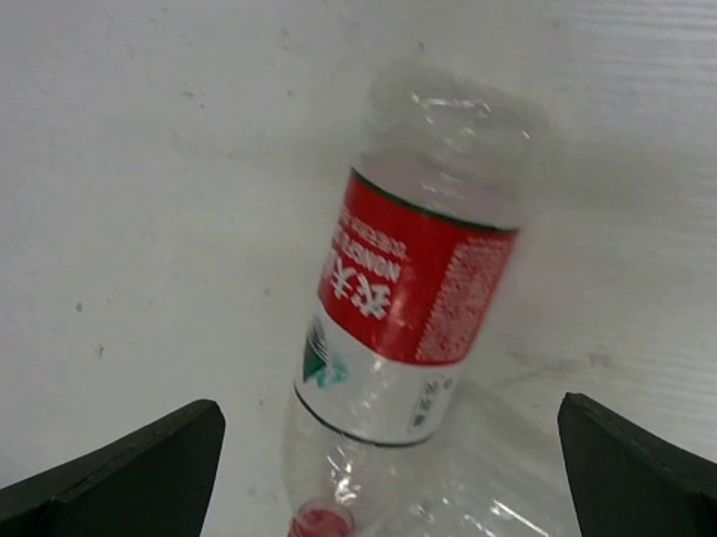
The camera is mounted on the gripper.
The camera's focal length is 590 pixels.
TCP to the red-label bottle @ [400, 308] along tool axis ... 2.0 inches
